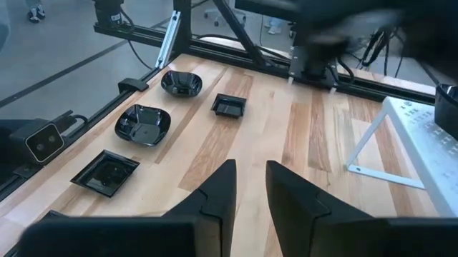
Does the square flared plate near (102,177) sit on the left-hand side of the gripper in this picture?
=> Yes
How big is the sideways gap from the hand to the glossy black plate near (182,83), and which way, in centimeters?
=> 11.5 cm to the left
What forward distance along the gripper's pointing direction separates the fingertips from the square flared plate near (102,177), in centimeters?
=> Approx. 17.6 cm
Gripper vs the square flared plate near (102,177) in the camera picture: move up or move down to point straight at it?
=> Down
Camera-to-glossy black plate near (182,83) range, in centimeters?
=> Approx. 50.6 cm
